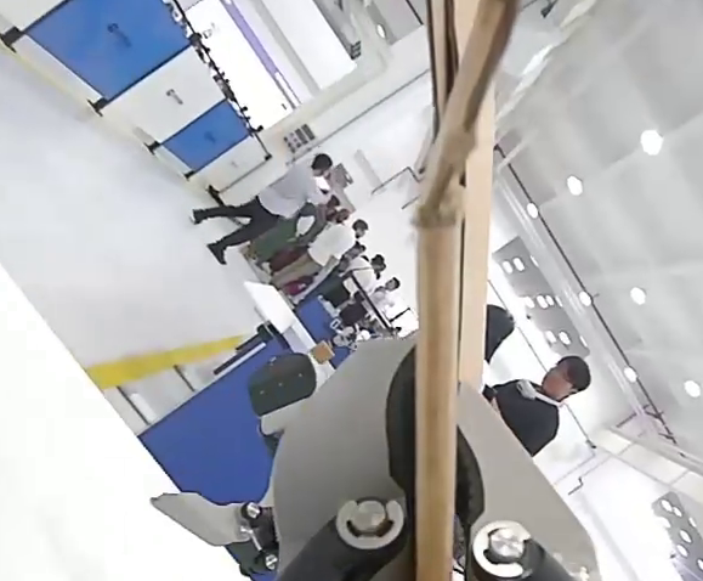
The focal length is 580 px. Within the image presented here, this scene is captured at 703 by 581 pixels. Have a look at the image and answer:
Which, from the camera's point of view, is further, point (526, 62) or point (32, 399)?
point (526, 62)

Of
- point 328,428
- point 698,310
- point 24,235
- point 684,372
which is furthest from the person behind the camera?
point 684,372

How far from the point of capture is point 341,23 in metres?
7.32

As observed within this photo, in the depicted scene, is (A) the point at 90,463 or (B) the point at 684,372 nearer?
(A) the point at 90,463

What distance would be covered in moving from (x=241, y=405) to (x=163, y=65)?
4849 mm

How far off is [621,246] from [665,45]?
87.63 inches

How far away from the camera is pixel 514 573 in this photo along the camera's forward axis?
0.251 feet

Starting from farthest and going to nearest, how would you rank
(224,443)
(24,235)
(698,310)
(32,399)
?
(698,310)
(24,235)
(224,443)
(32,399)

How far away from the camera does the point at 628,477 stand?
6.32 meters

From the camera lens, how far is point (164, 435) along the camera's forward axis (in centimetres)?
123.1

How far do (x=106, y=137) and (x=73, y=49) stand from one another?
657 millimetres

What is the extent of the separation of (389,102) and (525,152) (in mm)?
1786

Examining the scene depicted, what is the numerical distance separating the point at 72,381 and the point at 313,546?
612mm

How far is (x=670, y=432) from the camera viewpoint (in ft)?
21.82

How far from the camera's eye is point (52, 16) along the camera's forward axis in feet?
14.21

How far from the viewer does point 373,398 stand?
0.12 m

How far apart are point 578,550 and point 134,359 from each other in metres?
2.80

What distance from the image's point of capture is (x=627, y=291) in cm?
659.2

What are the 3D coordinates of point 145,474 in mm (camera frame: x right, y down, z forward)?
(-219, 193, 619)

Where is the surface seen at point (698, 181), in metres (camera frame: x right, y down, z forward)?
(3.098, -1.007, 5.030)

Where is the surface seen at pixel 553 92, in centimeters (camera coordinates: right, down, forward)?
(210.2, -205.8, 621.5)

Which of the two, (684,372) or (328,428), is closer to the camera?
(328,428)

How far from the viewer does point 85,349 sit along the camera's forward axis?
7.760 feet
